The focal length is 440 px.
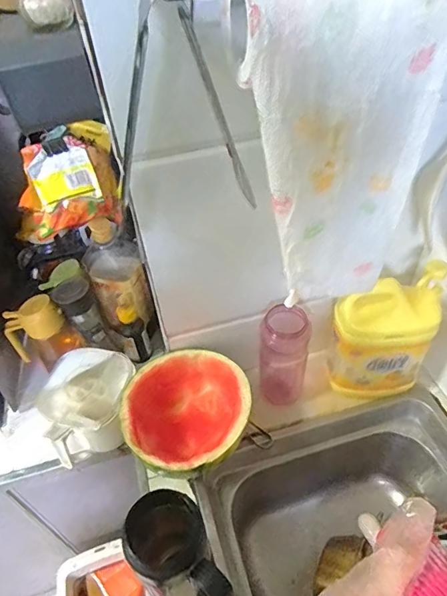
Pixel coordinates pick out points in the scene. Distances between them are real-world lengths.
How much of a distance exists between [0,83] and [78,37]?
0.272 ft

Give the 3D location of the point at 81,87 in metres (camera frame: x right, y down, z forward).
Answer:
(-0.138, -0.205, 0.429)

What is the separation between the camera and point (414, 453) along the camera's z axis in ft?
2.448

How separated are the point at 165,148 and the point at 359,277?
27.1 centimetres

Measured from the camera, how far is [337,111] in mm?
369

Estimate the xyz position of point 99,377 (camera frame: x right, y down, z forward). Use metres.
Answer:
(-0.205, 0.131, 0.729)

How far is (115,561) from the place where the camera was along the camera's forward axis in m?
1.001

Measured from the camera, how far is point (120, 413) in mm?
639

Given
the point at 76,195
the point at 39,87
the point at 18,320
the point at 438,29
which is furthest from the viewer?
the point at 18,320

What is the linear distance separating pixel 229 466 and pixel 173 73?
57.1 centimetres

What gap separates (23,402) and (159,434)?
0.291m

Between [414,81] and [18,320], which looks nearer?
[414,81]

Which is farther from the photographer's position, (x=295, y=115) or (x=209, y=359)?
(x=209, y=359)

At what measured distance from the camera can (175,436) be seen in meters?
0.732

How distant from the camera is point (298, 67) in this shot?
335mm

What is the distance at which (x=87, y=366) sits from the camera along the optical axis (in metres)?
0.721

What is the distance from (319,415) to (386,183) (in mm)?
435

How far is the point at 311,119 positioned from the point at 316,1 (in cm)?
8.2

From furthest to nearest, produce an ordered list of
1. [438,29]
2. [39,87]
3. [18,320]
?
[18,320] > [39,87] > [438,29]

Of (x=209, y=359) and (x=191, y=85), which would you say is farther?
(x=209, y=359)

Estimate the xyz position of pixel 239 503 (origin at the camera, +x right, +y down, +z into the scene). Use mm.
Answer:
(27, 358, 768)

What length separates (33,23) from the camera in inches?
15.46

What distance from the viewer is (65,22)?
39.6 centimetres
